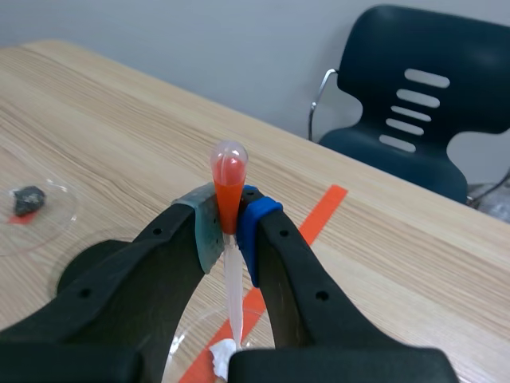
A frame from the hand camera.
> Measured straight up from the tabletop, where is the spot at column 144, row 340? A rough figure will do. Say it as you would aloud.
Sixteen centimetres
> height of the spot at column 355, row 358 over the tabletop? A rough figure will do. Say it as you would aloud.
Nineteen centimetres
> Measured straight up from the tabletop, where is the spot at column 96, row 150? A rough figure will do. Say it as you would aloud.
Zero centimetres
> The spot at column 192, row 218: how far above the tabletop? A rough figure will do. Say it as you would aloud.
Seventeen centimetres
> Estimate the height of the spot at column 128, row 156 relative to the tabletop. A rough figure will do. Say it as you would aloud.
Zero centimetres
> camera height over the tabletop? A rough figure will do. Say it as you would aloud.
Twenty-four centimetres
